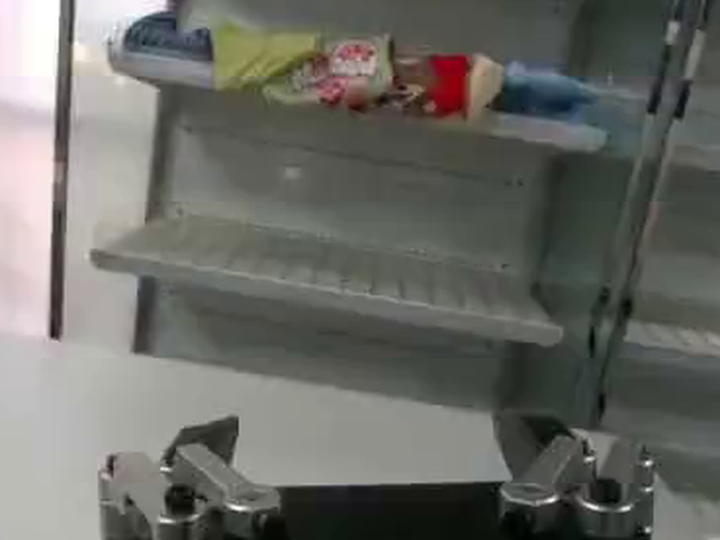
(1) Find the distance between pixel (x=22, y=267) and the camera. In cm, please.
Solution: Its depth is about 189.5 centimetres.
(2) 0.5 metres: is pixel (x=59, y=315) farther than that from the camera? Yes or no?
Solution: yes
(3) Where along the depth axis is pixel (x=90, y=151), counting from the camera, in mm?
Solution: 1185 millimetres, roughly.
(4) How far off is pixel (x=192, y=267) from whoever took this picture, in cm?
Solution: 122.5 centimetres or so.
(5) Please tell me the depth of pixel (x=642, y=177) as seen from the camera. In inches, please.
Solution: It's roughly 40.2 inches from the lens.
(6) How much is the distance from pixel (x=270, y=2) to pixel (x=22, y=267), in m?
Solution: ~1.075 metres
